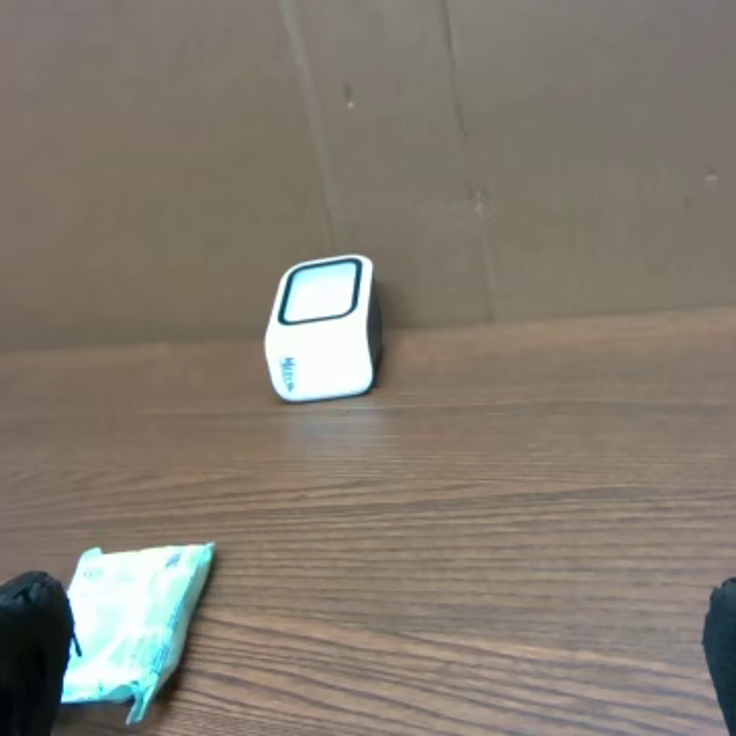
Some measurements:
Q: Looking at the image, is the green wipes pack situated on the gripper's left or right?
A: Left
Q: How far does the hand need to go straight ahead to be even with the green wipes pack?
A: 7.3 inches
